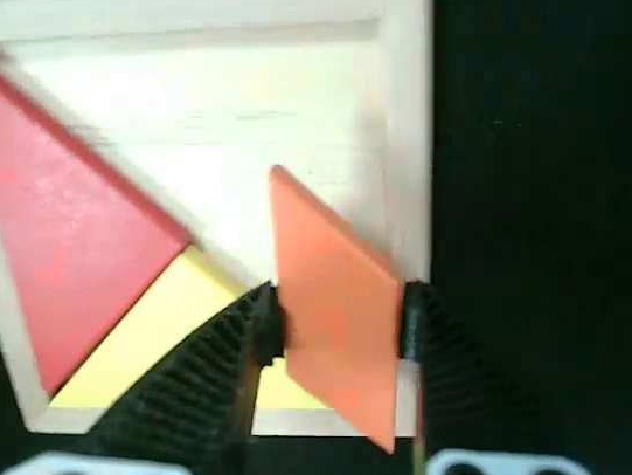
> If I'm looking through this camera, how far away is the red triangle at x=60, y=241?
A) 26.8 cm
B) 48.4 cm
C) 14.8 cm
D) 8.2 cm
C
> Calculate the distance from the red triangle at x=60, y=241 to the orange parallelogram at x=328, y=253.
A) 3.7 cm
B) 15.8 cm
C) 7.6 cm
C
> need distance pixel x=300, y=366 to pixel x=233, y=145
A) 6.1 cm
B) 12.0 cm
A
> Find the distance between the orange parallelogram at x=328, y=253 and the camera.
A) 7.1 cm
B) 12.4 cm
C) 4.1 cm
B
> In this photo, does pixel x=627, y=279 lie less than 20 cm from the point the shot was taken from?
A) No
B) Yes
B
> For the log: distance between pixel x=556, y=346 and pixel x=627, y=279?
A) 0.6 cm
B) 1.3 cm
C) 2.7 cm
C
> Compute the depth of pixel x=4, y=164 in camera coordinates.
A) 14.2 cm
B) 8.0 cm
A
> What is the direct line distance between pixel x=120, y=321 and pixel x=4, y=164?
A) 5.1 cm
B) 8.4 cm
A
